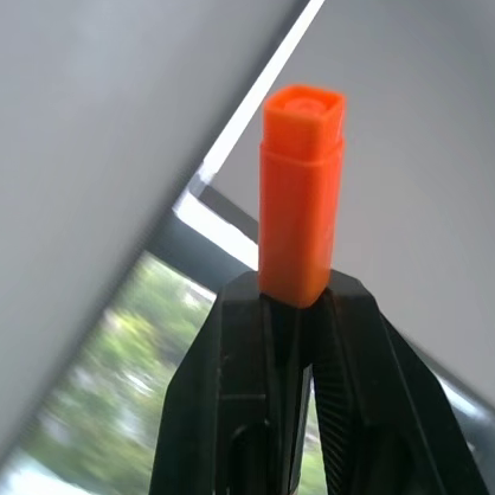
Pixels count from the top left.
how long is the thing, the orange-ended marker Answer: 3.6 centimetres.
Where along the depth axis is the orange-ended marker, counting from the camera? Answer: 6.5 centimetres.
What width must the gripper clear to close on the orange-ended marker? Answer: 1.2 centimetres.
